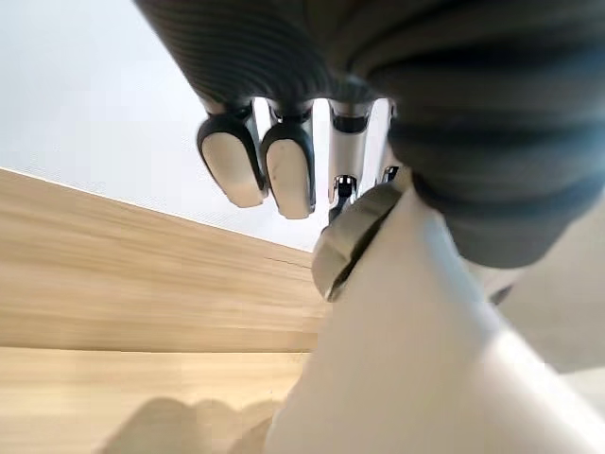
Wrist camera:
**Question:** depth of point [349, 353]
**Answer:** ~7.8cm

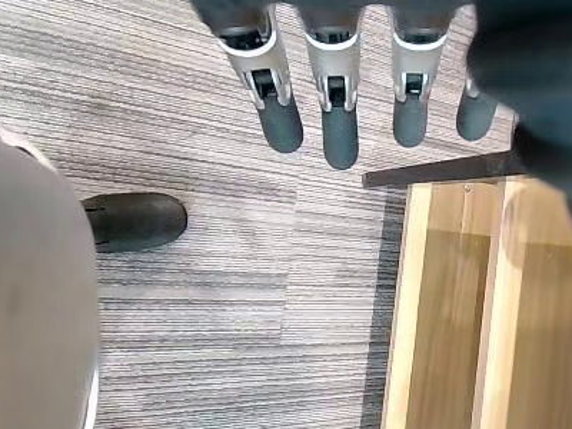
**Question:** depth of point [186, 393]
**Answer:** ~56.1cm

